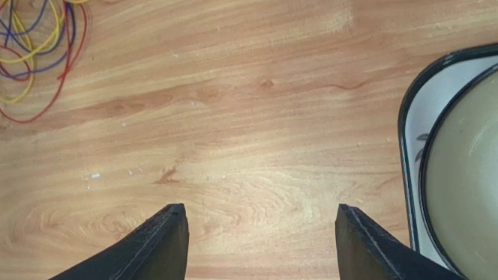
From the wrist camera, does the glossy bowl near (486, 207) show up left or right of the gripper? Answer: Right.
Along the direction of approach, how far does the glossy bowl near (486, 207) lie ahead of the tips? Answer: 0.069 m.
